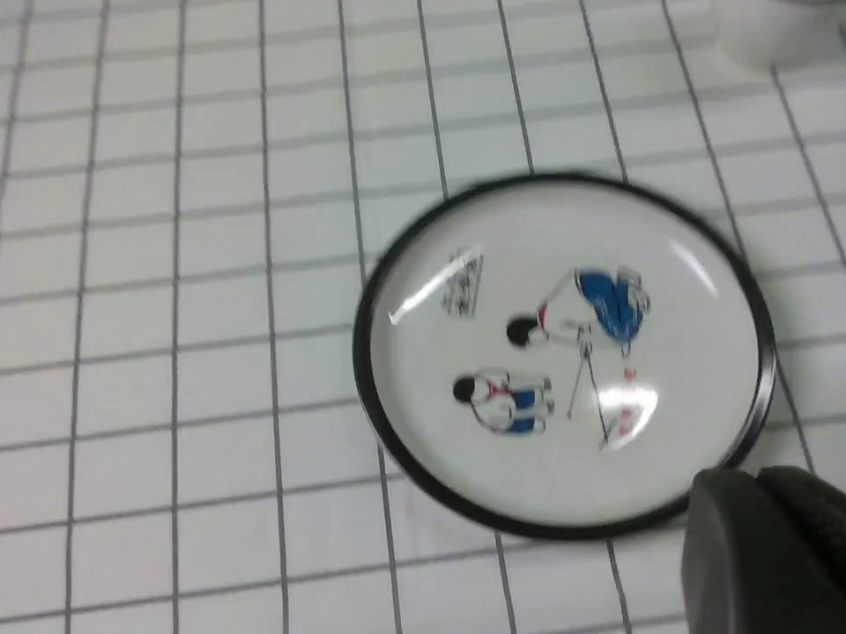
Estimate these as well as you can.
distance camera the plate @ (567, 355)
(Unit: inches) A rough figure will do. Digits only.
15
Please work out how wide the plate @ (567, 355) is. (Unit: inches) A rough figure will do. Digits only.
8
